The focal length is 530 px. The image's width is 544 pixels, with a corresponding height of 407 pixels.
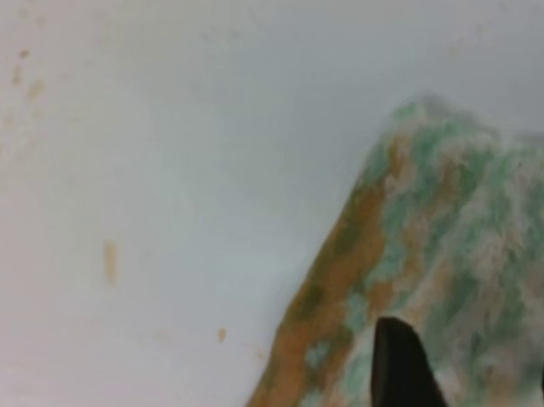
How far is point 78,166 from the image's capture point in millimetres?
188

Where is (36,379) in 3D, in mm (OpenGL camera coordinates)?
(-78, -59, -176)

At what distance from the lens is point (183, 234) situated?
0.184 meters

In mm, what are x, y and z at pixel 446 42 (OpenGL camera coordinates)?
(61, 57, -193)

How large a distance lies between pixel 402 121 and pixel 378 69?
0.073 ft

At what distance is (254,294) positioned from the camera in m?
0.182

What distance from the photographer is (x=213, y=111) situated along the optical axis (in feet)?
0.626

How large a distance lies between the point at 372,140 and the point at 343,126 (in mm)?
11

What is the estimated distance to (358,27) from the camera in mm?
195

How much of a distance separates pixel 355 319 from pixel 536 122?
0.092 metres

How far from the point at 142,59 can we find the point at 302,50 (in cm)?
5.8

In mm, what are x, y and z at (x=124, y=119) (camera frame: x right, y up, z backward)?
(-52, 30, -190)

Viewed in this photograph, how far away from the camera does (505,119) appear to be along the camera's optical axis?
185 mm

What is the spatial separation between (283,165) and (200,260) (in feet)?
0.145

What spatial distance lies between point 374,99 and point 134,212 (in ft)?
0.305

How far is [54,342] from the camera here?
17.7cm

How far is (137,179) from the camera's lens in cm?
18.6

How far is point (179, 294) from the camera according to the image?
0.181 m
